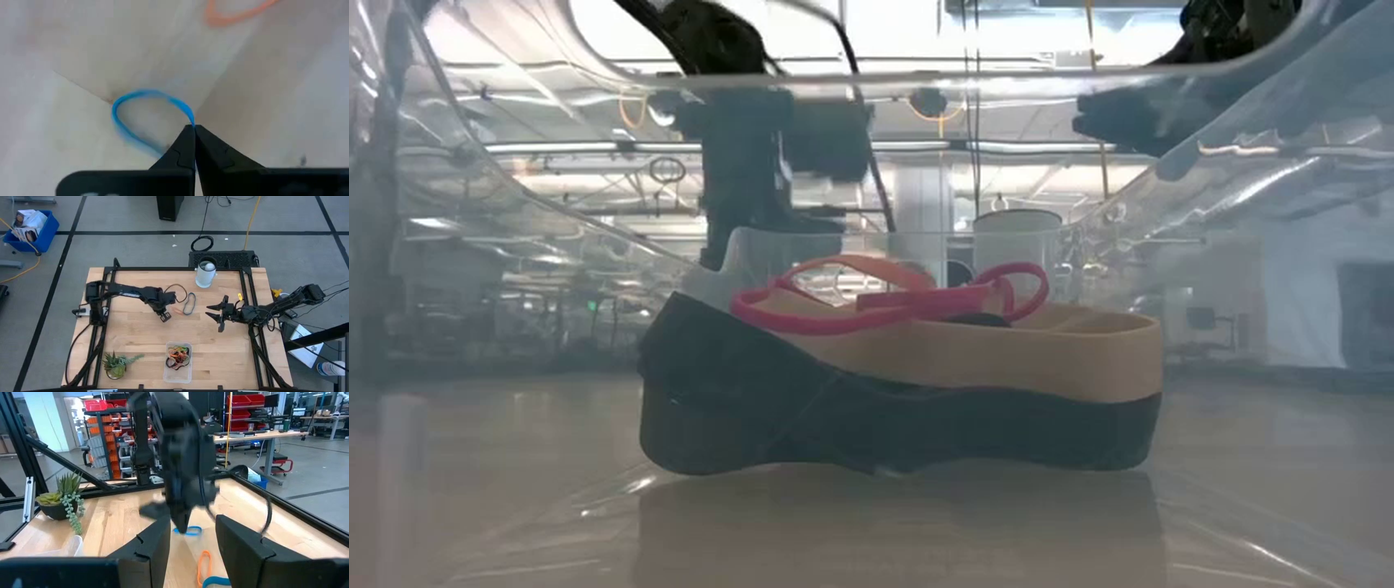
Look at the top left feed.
distance from camera to the surface at (19, 92) (cm): 11.4
measured depth of the surface at (79, 79) (cm): 11.3
the surface at (79, 79) → the surface at (19, 92) length (cm): 4.1
the surface at (36, 139) camera distance (cm): 12.1
depth reading for the surface at (143, 149) (cm): 12.6
distance the surface at (143, 149) to the surface at (182, 74) (cm): 6.0
the surface at (257, 102) depth (from camera) (cm): 12.2
the surface at (258, 150) camera distance (cm): 13.0
